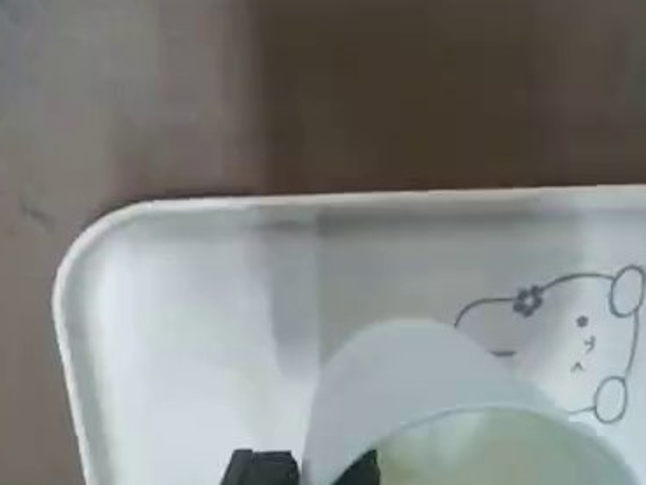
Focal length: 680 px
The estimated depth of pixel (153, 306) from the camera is 0.211 metres.
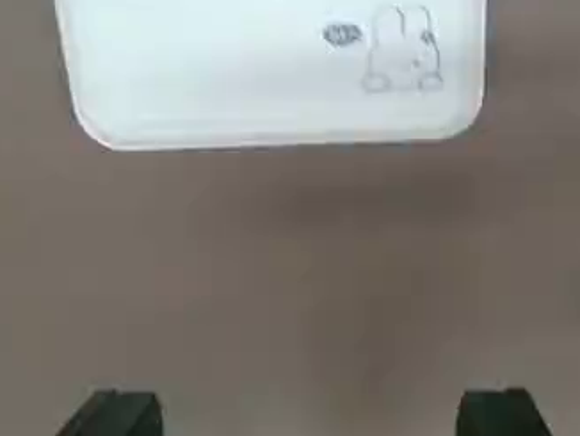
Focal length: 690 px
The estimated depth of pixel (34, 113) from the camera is 0.546 metres.
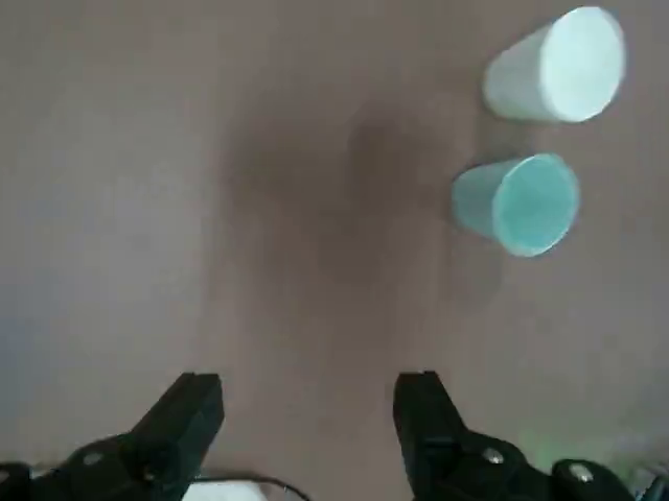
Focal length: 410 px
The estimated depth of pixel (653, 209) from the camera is 0.460 metres.
